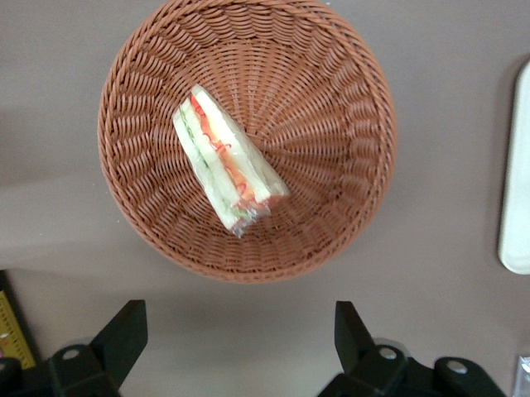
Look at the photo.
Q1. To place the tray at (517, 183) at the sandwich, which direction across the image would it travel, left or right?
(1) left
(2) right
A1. 1

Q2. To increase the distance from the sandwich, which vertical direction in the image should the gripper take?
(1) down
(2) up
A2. 1

